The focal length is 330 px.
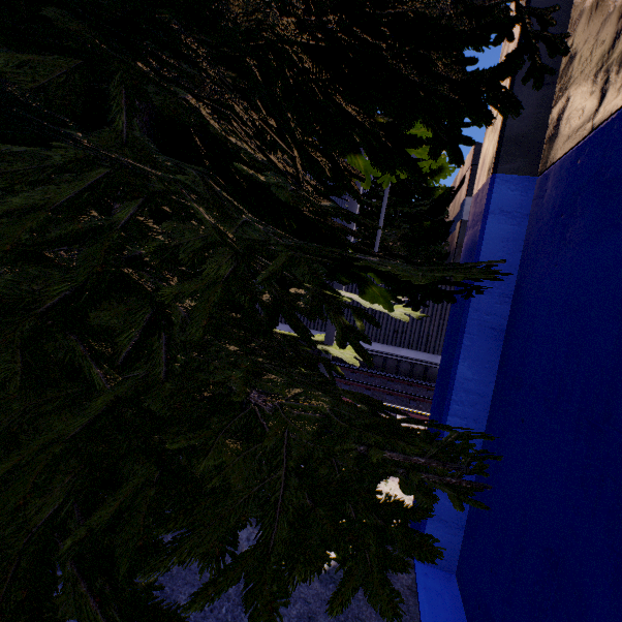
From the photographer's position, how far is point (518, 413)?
3.30 metres

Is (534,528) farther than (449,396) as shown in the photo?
No

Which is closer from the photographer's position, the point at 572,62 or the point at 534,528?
the point at 534,528

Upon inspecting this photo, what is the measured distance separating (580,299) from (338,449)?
240 centimetres

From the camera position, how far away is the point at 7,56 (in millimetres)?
2276

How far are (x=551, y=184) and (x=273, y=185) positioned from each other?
10.7 feet

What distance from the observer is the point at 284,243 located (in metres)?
2.82

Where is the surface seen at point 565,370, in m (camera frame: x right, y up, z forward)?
(2.01, -0.47, 2.61)

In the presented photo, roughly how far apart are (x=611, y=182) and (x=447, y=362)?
268 centimetres

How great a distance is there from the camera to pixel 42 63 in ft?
7.90

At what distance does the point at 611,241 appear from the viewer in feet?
7.68

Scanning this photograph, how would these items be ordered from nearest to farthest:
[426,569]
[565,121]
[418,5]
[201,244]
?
[418,5] → [201,244] → [565,121] → [426,569]

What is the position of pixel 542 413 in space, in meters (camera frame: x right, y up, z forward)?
(1.98, -0.88, 2.83)

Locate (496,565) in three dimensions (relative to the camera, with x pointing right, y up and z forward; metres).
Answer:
(1.77, -2.43, 3.17)

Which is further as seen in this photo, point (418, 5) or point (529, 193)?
point (529, 193)

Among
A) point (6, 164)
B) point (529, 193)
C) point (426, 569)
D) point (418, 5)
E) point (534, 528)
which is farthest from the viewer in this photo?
point (426, 569)

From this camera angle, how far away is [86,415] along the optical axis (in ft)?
5.27

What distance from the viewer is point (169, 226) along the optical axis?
225cm

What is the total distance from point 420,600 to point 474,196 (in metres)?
5.16

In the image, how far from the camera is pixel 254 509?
1.13 meters

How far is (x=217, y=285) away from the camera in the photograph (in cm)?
187

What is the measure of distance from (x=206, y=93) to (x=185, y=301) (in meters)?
1.73

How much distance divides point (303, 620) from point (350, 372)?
10611 millimetres
